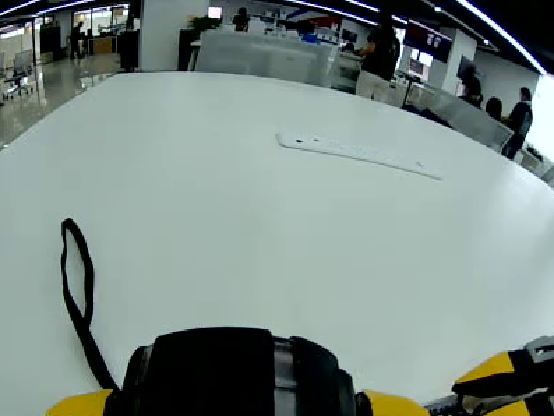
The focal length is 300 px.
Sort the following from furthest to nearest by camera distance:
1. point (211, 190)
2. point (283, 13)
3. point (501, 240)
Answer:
point (283, 13) → point (501, 240) → point (211, 190)

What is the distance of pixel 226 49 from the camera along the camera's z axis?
925mm

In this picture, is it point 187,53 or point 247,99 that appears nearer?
point 247,99

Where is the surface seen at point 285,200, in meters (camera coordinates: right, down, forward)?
(0.008, -0.008, 0.293)

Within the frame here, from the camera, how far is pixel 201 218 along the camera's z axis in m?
0.245

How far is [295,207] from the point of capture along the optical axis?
0.285m

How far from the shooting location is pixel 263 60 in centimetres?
94.9

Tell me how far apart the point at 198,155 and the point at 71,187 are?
153 mm

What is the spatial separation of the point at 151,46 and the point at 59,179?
535.3 centimetres

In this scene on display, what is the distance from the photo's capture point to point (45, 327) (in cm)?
13.0

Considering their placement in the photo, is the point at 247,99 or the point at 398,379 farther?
the point at 247,99

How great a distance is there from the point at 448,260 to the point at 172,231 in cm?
27.3

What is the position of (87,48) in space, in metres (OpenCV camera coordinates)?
(-3.471, -3.332, 4.216)

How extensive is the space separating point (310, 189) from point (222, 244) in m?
0.136

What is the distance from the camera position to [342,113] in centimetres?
67.0

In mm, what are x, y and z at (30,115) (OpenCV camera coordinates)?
(-2842, -1297, 2465)

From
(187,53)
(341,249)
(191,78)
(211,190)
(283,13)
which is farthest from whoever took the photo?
(283,13)

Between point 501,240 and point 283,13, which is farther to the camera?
point 283,13

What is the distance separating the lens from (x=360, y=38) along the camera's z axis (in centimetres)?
508.6

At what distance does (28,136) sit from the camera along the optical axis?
35.7 centimetres

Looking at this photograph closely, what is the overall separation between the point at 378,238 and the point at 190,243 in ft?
0.571

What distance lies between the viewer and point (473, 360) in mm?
170

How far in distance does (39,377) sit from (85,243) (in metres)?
0.111
